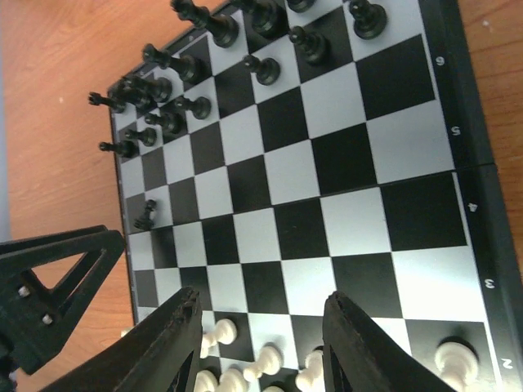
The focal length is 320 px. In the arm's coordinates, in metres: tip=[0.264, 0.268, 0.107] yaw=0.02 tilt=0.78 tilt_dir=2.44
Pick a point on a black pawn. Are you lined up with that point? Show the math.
Black pawn: pixel (265, 69)
Spot straight below the gripper: (362, 258)
Gap right in the picture ≈ -0.051 m
Gap up in the picture ≈ 0.105 m
Picture right, in the arm's axes = (cos(yaw), sin(yaw)) = (cos(0.02), sin(0.02)) = (1.000, 0.020)
Picture up, in the arm's axes = (-sin(yaw), cos(yaw)) = (-0.020, 1.000)
Move = gap right * picture right + gap up * picture up = -0.051 * (1.000, 0.020) + 0.105 * (-0.020, 1.000) = (-0.053, 0.104) m
New position = tip + move = (0.264, 0.268) + (-0.053, 0.104) = (0.211, 0.372) m
Distance to move = sqrt((-0.053)^2 + 0.104^2) = 0.117 m
Lined up (within 0.02 m)? 0.117 >= 0.02, so no
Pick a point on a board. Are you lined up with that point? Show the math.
Board: pixel (344, 175)
Spot straight below the gripper: (362, 258)
Gap right in the picture ≈ -0.009 m
Gap up in the picture ≈ 0.042 m
Picture right, in the arm's axes = (cos(yaw), sin(yaw)) = (cos(0.02), sin(0.02)) = (1.000, 0.020)
Picture up, in the arm's axes = (-sin(yaw), cos(yaw)) = (-0.020, 1.000)
Move = gap right * picture right + gap up * picture up = -0.009 * (1.000, 0.020) + 0.042 * (-0.020, 1.000) = (-0.010, 0.042) m
New position = tip + move = (0.264, 0.268) + (-0.010, 0.042) = (0.254, 0.310) m
Distance to move = sqrt((-0.010)^2 + 0.042^2) = 0.043 m
Lined up (within 0.02 m)? 0.043 >= 0.02, so no
